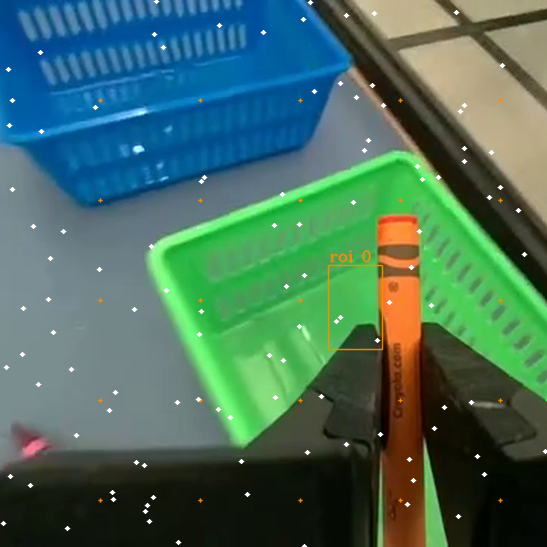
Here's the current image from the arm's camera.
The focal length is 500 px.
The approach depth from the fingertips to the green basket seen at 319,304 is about 0.111 metres.
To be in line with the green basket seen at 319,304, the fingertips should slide 0.024 metres left.
